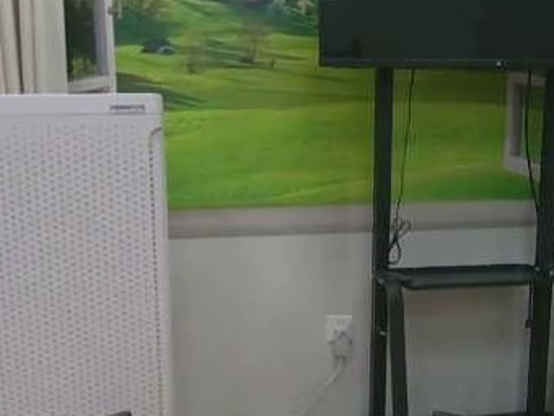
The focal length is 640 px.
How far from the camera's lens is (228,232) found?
76.64 inches

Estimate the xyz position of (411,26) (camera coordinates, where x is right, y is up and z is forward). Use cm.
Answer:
(34.1, 45.7, 170.9)

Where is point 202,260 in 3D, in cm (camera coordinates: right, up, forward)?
(-22.7, -16.2, 194.1)

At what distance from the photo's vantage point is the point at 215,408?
1985mm

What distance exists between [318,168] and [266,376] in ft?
2.19

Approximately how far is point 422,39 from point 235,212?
70.7 cm

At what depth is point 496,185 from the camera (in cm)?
205.3

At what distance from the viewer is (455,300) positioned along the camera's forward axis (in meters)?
2.07

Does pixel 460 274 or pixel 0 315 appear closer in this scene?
pixel 0 315

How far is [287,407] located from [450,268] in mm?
673

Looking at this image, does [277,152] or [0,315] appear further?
[277,152]

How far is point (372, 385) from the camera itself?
1.93 metres

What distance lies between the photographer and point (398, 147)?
2.00m

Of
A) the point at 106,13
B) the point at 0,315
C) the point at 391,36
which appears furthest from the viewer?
the point at 106,13

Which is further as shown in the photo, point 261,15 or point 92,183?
point 261,15

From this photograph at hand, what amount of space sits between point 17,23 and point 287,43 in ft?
2.44

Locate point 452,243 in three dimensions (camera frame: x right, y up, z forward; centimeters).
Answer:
(55.2, -11.8, 205.1)

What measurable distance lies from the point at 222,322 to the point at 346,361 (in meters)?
0.42

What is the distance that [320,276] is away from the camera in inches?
78.63

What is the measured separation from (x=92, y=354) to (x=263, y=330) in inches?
27.76

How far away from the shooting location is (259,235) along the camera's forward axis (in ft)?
6.43

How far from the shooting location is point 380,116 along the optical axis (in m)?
1.84

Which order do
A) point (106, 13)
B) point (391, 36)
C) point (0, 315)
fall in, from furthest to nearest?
point (106, 13) → point (391, 36) → point (0, 315)
